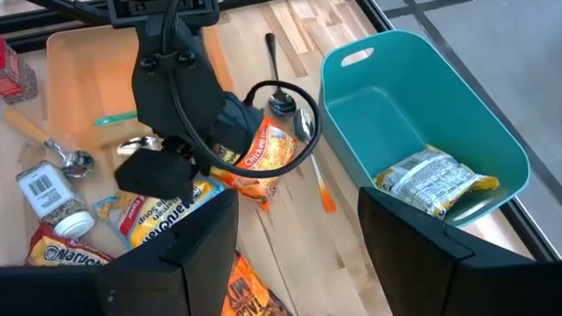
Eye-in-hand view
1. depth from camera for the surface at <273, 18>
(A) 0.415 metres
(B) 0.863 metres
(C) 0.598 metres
C
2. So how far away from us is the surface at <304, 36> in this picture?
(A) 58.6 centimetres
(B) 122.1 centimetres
A
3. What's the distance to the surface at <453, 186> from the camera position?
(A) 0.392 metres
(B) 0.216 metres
A
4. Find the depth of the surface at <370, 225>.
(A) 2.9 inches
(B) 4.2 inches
B
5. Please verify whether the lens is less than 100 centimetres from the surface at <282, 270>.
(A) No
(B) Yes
B
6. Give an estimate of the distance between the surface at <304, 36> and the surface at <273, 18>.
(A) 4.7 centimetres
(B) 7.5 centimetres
B
